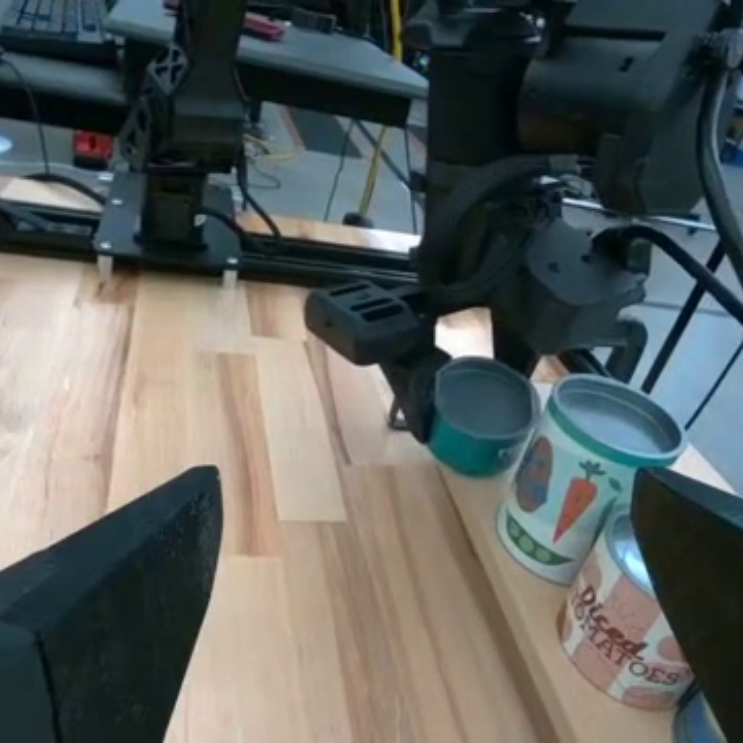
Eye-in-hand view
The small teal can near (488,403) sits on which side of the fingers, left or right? right
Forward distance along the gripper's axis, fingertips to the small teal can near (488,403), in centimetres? around 26.9cm
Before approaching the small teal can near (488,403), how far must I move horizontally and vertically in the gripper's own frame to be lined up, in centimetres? right 5.5cm / down 9.9cm
